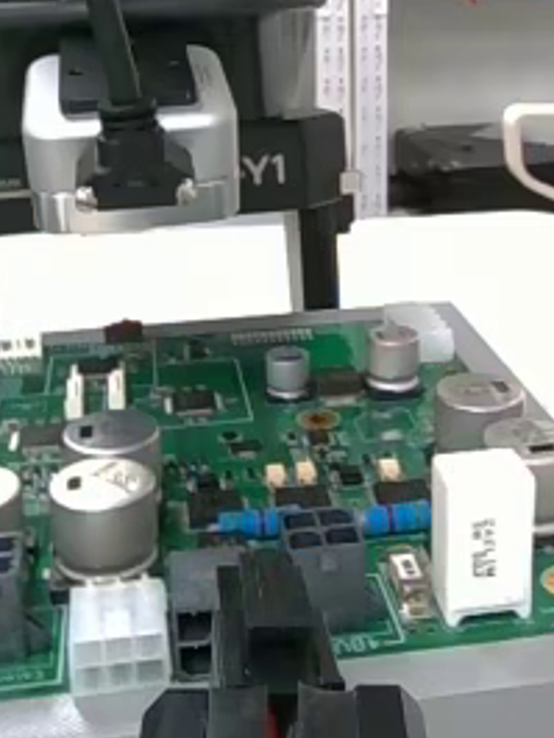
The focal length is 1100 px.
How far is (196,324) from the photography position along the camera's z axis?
31.0 centimetres

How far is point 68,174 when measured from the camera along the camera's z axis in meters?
0.239

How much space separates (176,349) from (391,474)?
88 millimetres

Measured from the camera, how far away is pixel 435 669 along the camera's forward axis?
169 millimetres

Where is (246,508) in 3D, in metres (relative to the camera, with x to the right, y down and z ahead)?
(-0.006, 0.026, 0.216)

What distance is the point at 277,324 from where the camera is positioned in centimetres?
30.6

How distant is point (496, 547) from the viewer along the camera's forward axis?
174 mm

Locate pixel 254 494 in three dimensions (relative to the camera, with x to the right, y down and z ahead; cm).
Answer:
(-0.4, 2.4, 22.0)

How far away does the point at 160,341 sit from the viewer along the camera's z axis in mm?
300

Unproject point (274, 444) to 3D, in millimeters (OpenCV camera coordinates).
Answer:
(0, 16, 240)

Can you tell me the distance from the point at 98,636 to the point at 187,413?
96 mm

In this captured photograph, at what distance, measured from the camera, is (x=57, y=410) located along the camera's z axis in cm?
26.0

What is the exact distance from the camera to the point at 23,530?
19.5 cm

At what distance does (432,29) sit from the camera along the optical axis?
9.013 feet
